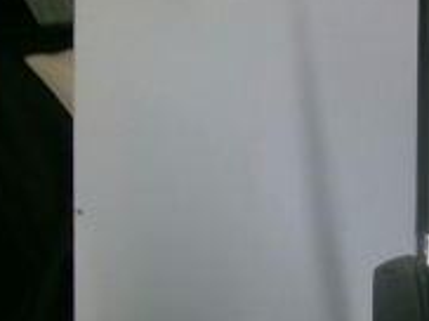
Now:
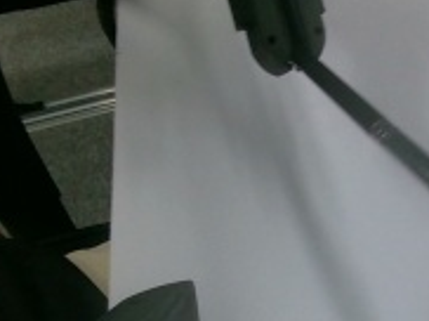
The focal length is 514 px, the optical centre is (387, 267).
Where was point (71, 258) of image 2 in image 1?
[32, 63]
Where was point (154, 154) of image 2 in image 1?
out of view
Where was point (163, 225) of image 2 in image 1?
[137, 58]
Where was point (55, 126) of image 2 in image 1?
out of view
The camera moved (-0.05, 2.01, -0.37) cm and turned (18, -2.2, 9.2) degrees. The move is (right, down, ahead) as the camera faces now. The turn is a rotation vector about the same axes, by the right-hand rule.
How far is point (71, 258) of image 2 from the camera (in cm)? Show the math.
Same point in image 1: (32, 63)
Lens distortion: too large to triangulate
Estimated depth ≈ 32.5 cm
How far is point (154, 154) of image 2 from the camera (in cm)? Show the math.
Same point in image 1: out of view, so can't triangulate
Estimated depth ≈ 26.6 cm
